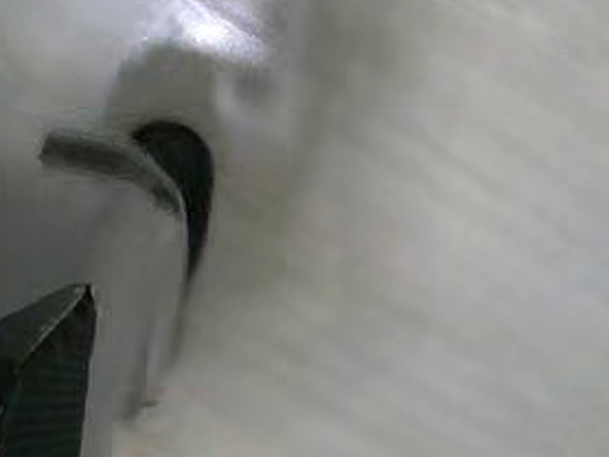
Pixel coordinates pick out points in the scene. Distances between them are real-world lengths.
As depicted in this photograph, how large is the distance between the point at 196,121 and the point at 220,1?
0.08 metres

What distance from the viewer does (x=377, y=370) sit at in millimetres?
641

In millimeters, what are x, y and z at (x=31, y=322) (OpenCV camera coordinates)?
(-30, 10, 98)

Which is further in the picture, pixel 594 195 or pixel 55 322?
pixel 594 195

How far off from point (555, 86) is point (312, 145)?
6.59 inches

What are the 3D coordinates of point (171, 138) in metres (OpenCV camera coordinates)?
(-0.085, -0.058, 0.570)

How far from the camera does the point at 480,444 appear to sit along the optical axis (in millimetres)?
658

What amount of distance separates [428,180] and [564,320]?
0.467ft

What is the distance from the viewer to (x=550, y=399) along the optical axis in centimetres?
64.9

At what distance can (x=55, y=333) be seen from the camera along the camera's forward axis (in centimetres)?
9.6

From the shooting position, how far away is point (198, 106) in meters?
0.59

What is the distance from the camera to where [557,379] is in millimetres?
646

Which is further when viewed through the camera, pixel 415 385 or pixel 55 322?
pixel 415 385

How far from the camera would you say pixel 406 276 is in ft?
2.05

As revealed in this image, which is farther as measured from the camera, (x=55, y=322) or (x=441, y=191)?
(x=441, y=191)

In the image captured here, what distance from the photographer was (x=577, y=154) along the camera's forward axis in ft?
1.99

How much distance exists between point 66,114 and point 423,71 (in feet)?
0.79

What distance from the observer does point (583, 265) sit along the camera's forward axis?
0.63 m

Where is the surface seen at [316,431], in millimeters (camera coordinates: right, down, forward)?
(9, 148, 651)

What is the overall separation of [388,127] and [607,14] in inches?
6.46

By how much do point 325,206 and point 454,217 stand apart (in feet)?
0.29
